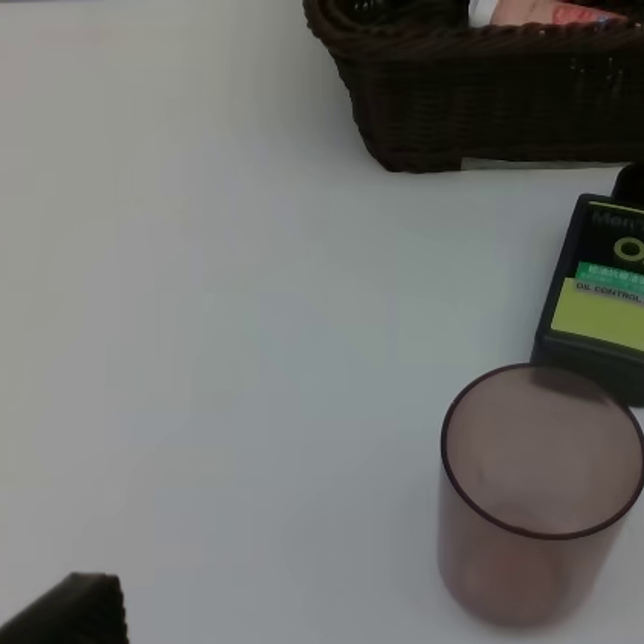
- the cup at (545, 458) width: 6.3 cm
